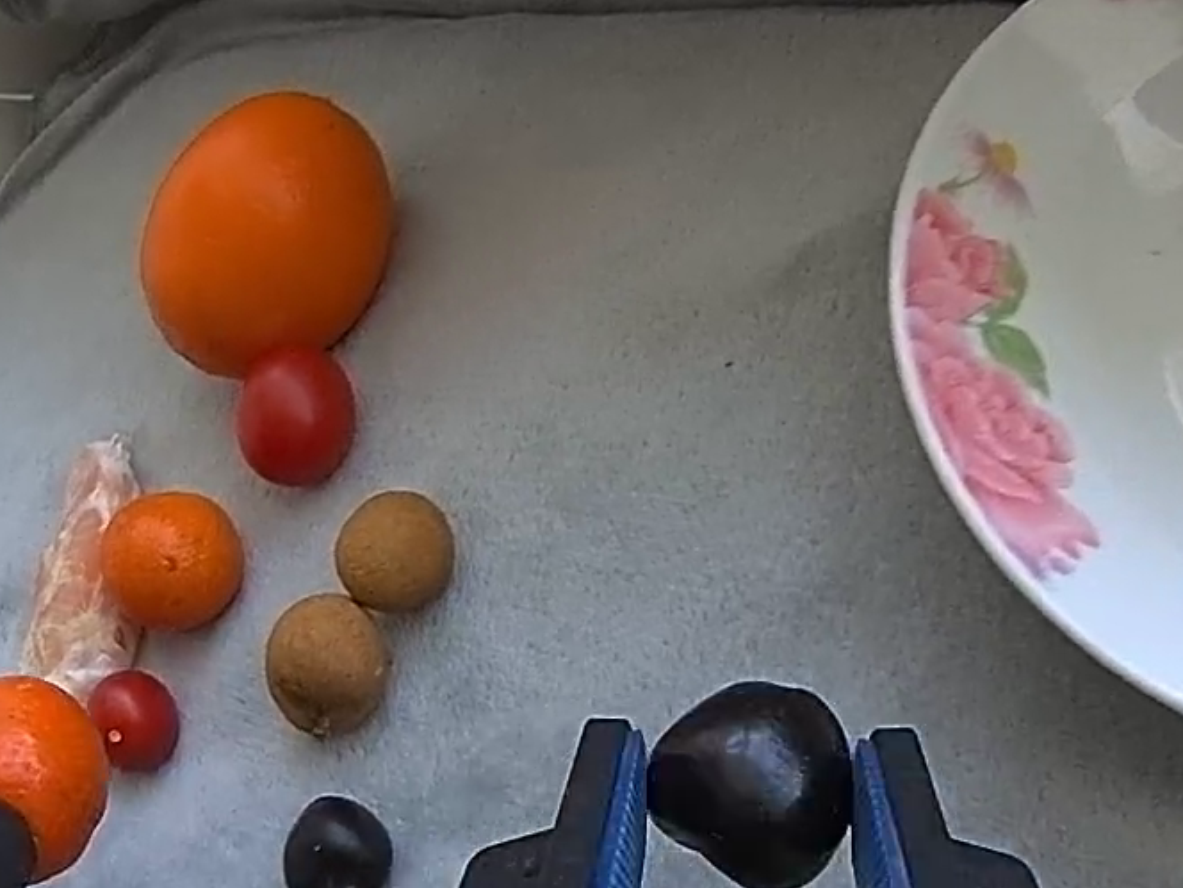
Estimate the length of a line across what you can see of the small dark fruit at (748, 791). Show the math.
Real size: about 2.2 cm
Edges: (703, 857), (816, 697)
Size in the image = sqrt((816 - 703)^2 + (857 - 697)^2) = 196 px
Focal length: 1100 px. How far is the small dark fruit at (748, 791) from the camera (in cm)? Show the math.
Depth = focal length * real size / size in the image = 1100 * 2.2 / 196 = 12.3 cm
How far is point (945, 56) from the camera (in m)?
0.245
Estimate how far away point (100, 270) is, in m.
0.336
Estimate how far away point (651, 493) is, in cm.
22.0
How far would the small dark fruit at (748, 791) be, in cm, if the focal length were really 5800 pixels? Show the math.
Depth = focal length * real size / size in the image = 5800 * 2.2 / 196 = 65.1 cm
